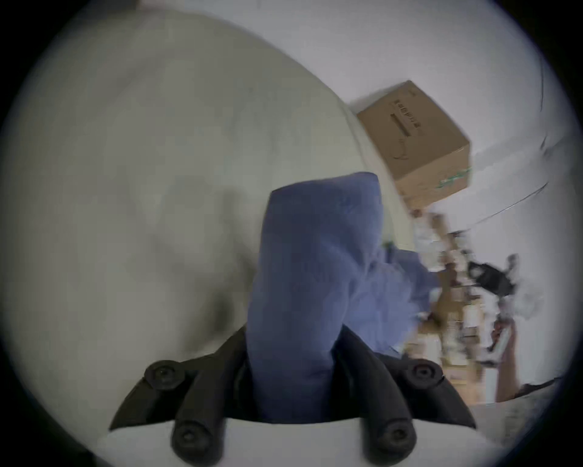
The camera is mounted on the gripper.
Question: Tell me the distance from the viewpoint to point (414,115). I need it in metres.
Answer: 0.642 metres

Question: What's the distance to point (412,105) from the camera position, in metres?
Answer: 0.646 metres

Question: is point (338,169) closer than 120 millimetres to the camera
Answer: No

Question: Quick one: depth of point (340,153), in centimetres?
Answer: 32.8 centimetres

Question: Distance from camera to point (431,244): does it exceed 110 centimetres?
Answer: No

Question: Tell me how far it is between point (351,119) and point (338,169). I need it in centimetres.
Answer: 62.1 centimetres

